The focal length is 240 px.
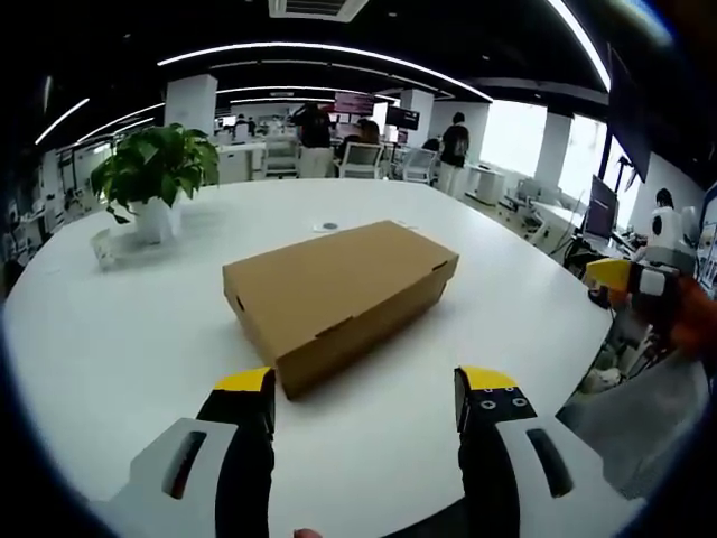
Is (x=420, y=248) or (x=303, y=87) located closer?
(x=420, y=248)

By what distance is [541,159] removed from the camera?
3547mm

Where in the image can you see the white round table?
[113, 336]

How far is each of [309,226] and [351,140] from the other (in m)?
2.314

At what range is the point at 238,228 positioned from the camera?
53.4cm

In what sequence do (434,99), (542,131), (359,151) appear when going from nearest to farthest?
1. (359,151)
2. (542,131)
3. (434,99)

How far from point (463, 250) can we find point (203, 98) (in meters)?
5.786

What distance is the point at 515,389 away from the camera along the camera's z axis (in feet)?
0.257

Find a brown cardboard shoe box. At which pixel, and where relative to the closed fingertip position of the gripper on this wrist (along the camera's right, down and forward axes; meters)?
(335, 293), offset (-0.030, -0.024, 0.119)

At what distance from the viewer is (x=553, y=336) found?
1.074 feet

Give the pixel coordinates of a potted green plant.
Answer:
(152,178)

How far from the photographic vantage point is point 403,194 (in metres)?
0.985

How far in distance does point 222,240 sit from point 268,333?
40.3 cm

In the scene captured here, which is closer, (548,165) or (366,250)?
(366,250)

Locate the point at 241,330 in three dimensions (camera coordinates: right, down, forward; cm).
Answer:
(-17.1, 8.5, 28.2)

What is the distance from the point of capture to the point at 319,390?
0.759 feet

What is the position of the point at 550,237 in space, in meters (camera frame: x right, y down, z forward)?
(2.191, -0.361, 2.190)

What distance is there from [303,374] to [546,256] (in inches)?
32.67

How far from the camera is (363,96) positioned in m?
2.830

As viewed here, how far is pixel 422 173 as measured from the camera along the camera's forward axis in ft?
10.751
